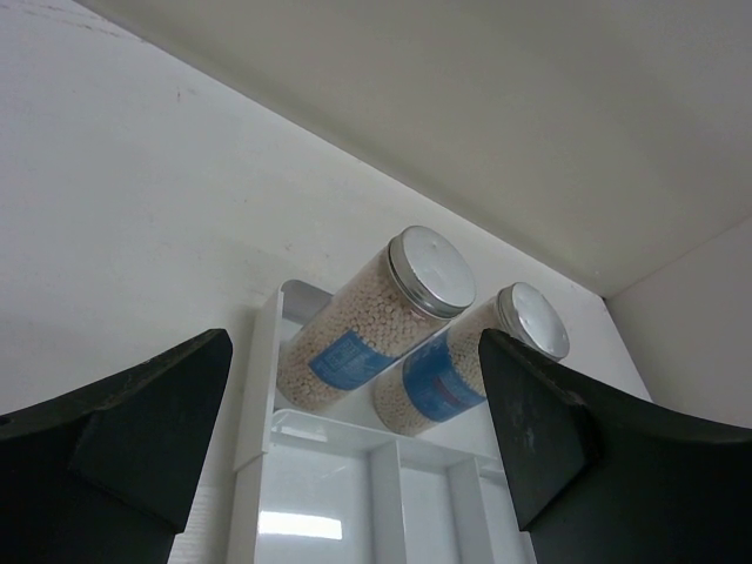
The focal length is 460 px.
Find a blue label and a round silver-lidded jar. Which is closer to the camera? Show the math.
Blue label: at (440, 394), depth ≈ 33.0 cm
Round silver-lidded jar: at (416, 284), depth ≈ 24.2 cm
Compare the depths: 24.2 < 33.0
Closer to the camera: round silver-lidded jar
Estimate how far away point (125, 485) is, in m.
0.087
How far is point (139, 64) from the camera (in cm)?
44.2
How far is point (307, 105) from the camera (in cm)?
56.9
